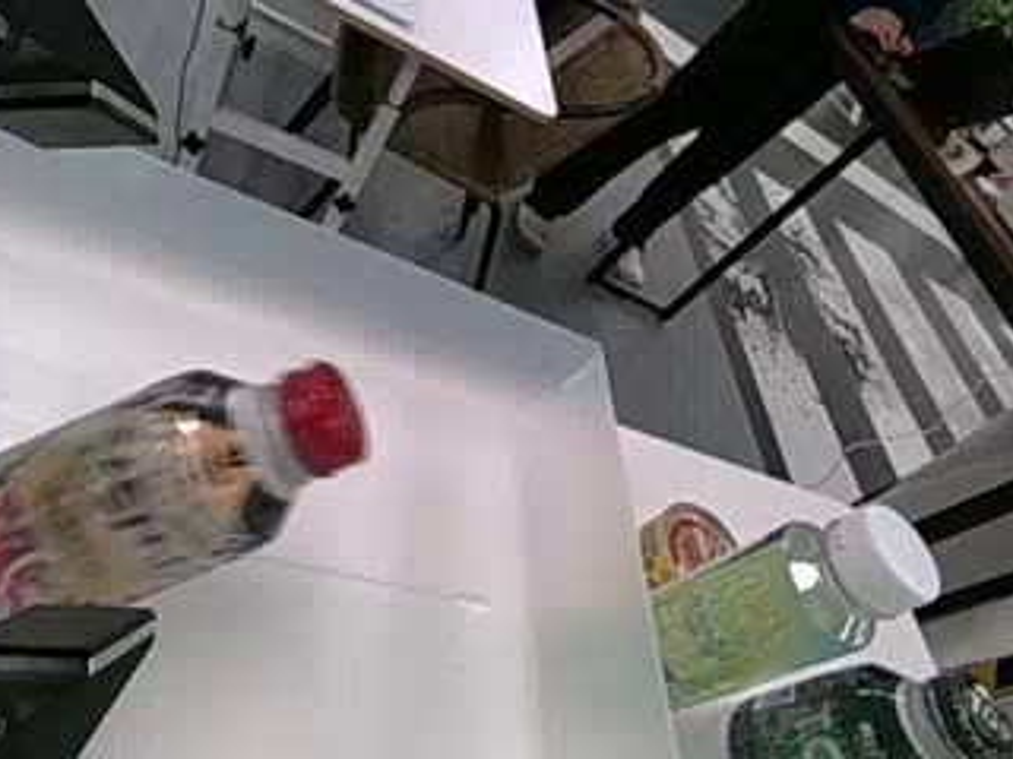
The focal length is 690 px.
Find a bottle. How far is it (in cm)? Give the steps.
Location: (144, 494)
Endpoints: (117, 402), (190, 577)
Size in pixels = sqrt((190 - 117)**2 + (577 - 402)**2) = 190 px
True size ~ 6.0 cm
Distance from the camera = focal length * true size / size in pixels = 690 * 6.0 / 190 = 21.8 cm
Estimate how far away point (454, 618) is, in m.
0.341
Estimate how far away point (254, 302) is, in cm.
37.2
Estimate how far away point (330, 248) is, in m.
0.341
